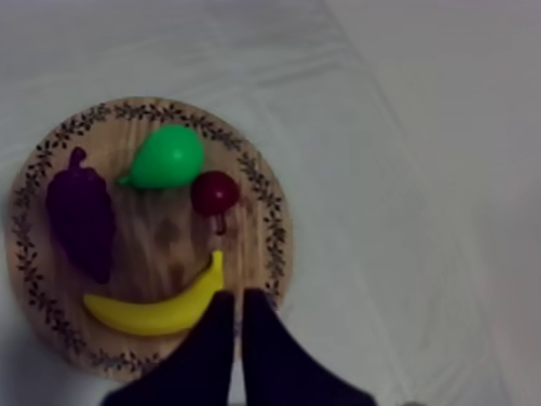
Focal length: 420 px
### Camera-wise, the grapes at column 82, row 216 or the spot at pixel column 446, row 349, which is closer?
Pretty sure it's the grapes at column 82, row 216.

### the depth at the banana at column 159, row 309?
It's about 36.4cm away.

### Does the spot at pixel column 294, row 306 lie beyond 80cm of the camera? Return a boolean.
False

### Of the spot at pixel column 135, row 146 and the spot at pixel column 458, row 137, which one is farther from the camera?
It would be the spot at pixel column 458, row 137.

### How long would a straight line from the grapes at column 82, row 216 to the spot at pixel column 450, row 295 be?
Around 47.4cm, point to point.

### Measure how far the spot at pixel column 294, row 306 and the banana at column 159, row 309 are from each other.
15.1cm or so.

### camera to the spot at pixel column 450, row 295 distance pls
Depth: 53.7cm.

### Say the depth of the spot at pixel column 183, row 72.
Depth: 47.1cm.

